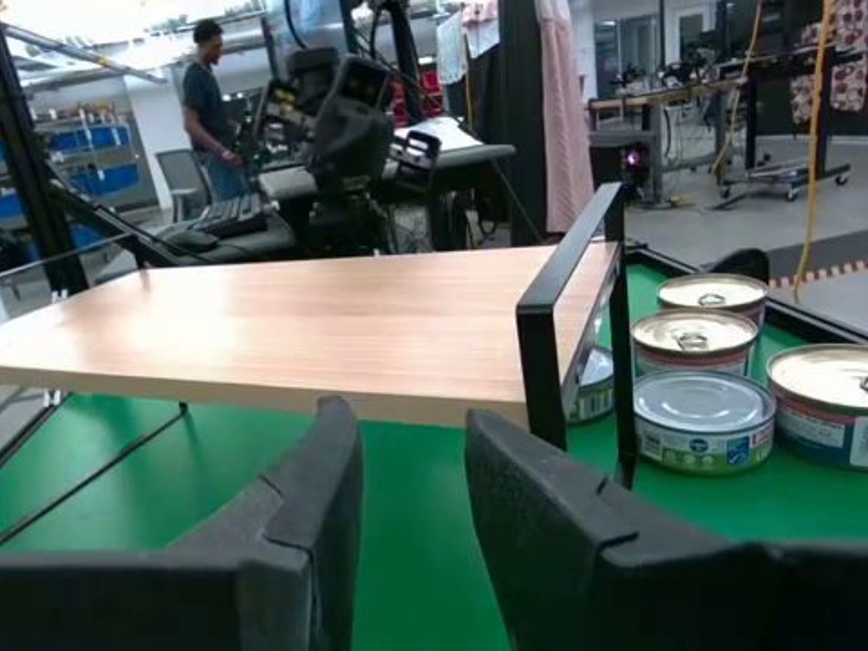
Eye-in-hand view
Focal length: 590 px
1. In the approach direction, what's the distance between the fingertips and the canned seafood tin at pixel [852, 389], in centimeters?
I'd say 21.0 cm.
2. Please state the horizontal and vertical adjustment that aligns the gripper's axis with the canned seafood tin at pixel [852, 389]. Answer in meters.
It's 0.276 m to the right and 0.097 m down in the gripper's frame.
